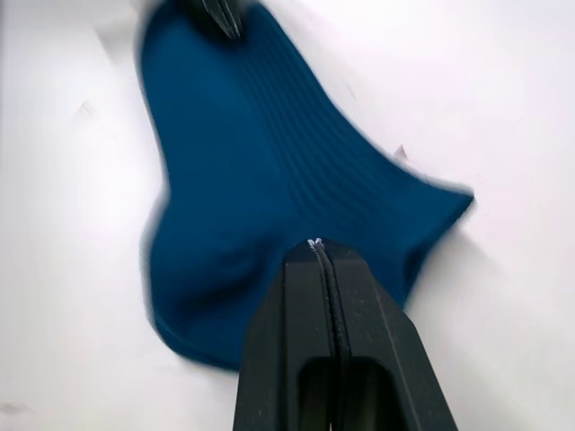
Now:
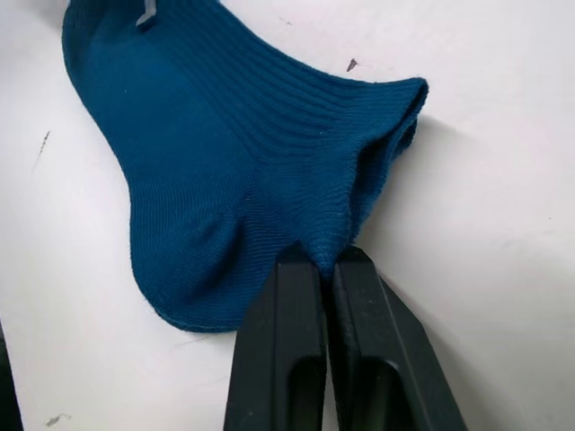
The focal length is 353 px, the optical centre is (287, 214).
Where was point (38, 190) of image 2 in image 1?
[70, 159]
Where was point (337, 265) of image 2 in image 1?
on the gripper
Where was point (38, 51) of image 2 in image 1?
[110, 26]
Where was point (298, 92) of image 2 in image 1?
[357, 166]
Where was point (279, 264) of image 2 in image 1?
on the gripper
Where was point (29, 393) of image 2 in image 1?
out of view
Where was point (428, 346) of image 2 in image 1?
on the gripper
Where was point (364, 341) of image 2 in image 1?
on the gripper
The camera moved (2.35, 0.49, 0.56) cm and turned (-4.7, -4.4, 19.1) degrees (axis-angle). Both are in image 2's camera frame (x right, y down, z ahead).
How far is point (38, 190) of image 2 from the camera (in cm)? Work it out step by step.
Match in image 1: (70, 159)
Lens distortion: small
Corrected for the turn = (70, 159) rotated by (4.7, 4.4, -19.1) degrees = (94, 200)
Parallax in x = 94 - 38 = 56 px
Pixels from centre = 94 - 287 = -193 px
Depth = (focal length * move right - pixels from centre * move ahead) / parallax = (353 * 2.35 - (-193) * 0.56) / 56 = (829.55 - (-108.08)) / 56 = 937.63 / 56 = 16.7 cm
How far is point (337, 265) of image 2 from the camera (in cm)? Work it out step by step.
Match in image 1: it moves with the camera, so can't triangulate
Estimated depth ≈ 7.6 cm
